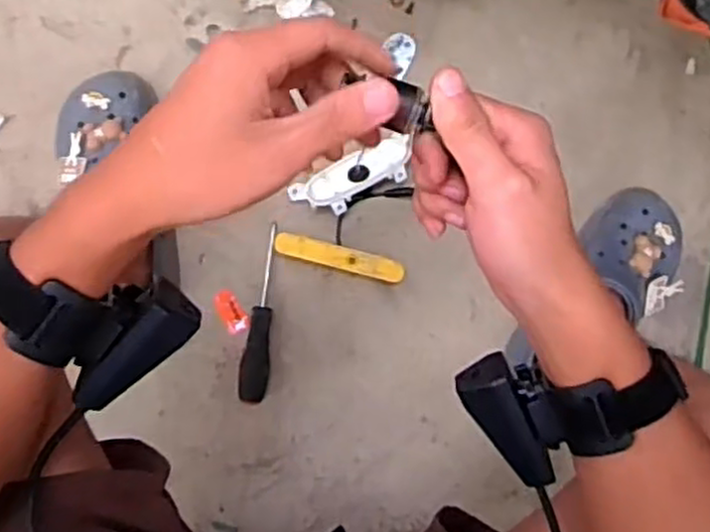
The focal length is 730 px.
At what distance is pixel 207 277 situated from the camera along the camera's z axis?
0.829 meters

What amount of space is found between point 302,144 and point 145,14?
618 millimetres

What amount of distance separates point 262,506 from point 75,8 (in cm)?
60.4

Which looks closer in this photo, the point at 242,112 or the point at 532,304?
the point at 242,112

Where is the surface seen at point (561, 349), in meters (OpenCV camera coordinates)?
(0.098, 0.040, 0.349)

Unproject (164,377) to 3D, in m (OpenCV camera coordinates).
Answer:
(-0.213, 0.125, 0.816)

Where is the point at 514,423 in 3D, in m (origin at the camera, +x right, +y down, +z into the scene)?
(0.083, 0.082, 0.384)

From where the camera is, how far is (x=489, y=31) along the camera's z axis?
0.868m

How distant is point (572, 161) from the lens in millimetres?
897

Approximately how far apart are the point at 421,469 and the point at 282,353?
0.208 meters

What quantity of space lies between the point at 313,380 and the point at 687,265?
0.471m

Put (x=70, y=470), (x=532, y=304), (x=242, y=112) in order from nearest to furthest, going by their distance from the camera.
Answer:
(x=242, y=112), (x=532, y=304), (x=70, y=470)

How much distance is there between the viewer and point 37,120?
2.678 ft

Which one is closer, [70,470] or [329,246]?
[70,470]

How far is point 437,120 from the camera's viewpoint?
0.329 metres

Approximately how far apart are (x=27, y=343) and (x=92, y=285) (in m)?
0.037

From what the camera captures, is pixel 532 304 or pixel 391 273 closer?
pixel 532 304

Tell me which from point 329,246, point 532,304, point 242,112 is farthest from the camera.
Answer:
point 329,246

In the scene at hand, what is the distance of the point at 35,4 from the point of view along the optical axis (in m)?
0.820

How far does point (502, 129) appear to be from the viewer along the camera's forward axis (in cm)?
33.5

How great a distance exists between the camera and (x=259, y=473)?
82.4 centimetres

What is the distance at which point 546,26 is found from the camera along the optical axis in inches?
34.54

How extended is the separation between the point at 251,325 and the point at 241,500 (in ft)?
0.655
